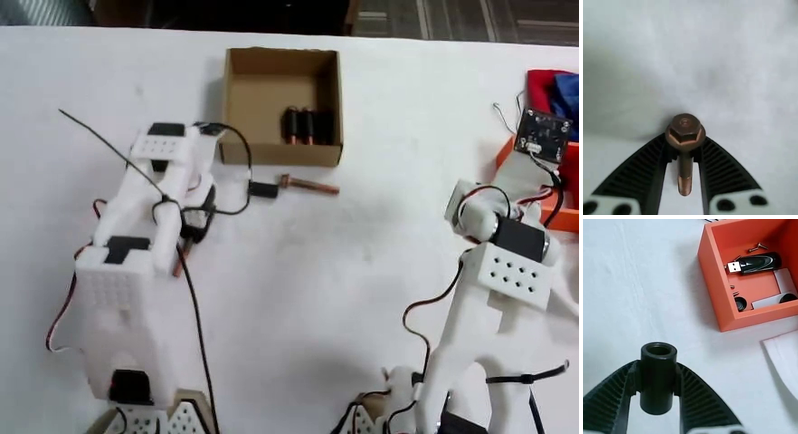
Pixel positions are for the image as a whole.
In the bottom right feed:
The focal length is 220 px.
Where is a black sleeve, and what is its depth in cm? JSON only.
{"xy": [658, 387], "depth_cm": 13.2}
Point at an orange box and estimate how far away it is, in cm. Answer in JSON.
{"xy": [767, 314], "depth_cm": 20.8}
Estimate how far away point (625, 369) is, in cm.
12.8
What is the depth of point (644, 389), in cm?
13.7
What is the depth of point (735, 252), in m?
0.259
